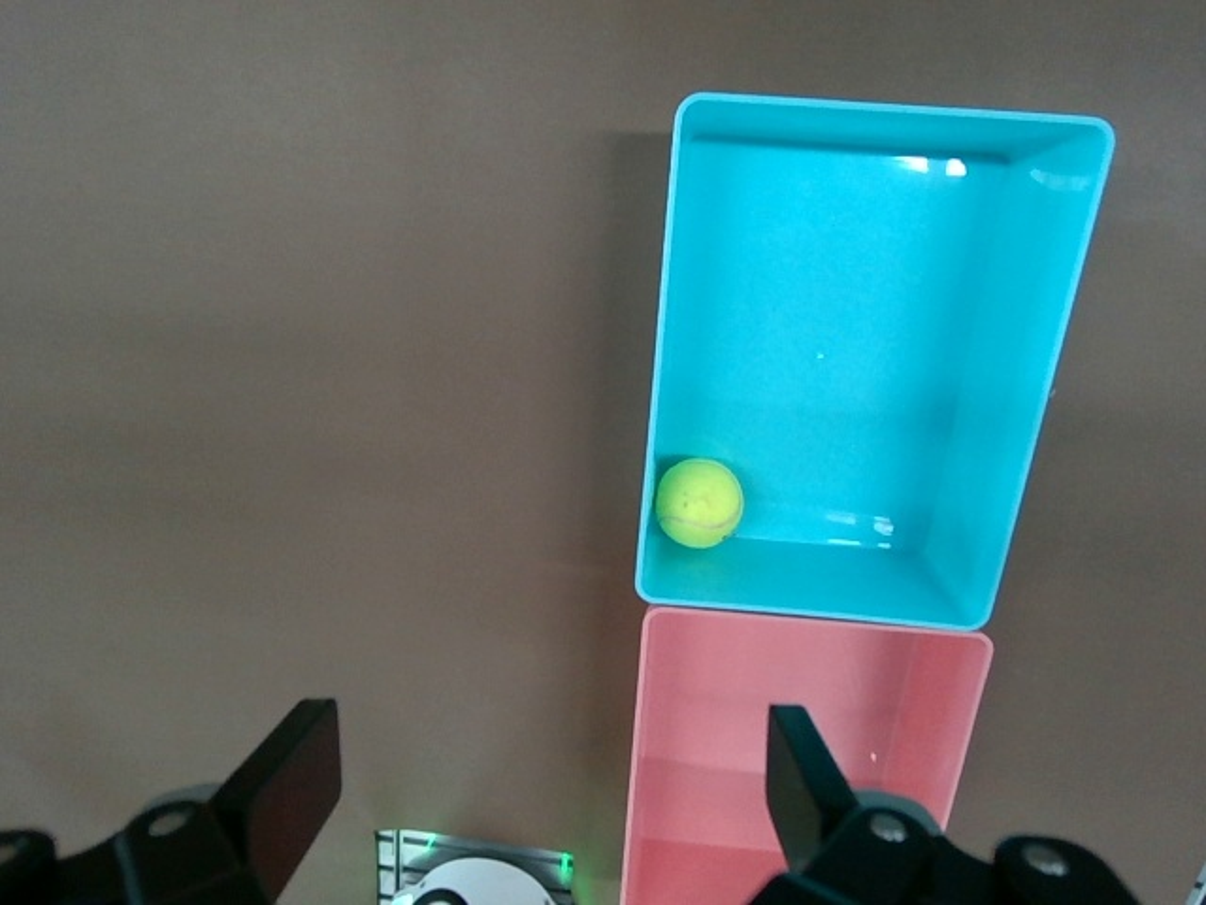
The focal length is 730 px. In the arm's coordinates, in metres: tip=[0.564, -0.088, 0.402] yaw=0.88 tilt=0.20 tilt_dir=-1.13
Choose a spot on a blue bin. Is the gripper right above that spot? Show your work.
Blue bin: pixel (848, 568)
Spot straight below the gripper: (633, 375)
Gap right in the picture ≈ 0.166 m
Gap up in the picture ≈ -0.142 m
Picture right, in the arm's axes = (cos(yaw), sin(yaw)) = (cos(0.88), sin(0.88)) = (0.637, 0.771)
Picture up, in the arm's axes = (-sin(yaw), cos(yaw)) = (-0.771, 0.637)
Move = gap right × picture right + gap up × picture up = 0.166 × (0.637, 0.771) + (-0.142) × (-0.771, 0.637) = (0.215, 0.038) m
New position = tip + move = (0.564, -0.088) + (0.215, 0.038) = (0.779, -0.050) m
Distance to move = √(0.215² + 0.038²) = 0.218 m
Lined up (within 0.02 m)? 0.218 ≥ 0.02, so no
